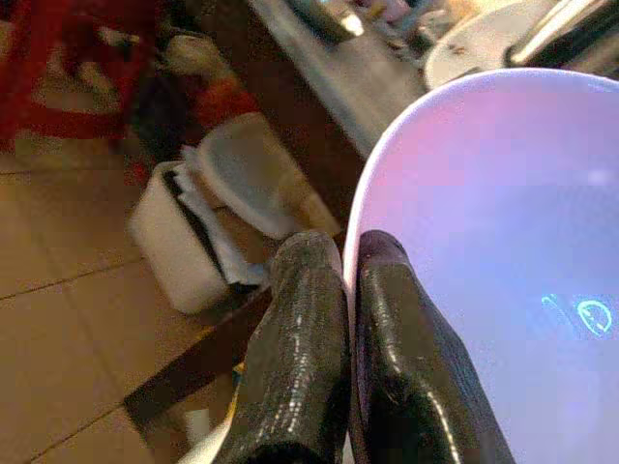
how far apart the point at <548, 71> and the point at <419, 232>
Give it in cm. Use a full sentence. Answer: A string stretched from the point at <548, 71> to the point at <419, 232> would measure 6.2 cm.
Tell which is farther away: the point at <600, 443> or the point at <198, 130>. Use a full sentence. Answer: Of the point at <600, 443> and the point at <198, 130>, the one farther from the camera is the point at <198, 130>.
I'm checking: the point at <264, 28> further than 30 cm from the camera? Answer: yes
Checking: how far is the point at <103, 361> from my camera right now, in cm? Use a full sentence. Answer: The distance from the camera to the point at <103, 361> comes out to 73.6 cm.
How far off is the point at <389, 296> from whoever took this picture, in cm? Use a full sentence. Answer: Looking through the camera, the point at <389, 296> is about 6.8 cm away.
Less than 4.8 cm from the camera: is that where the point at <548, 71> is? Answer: no
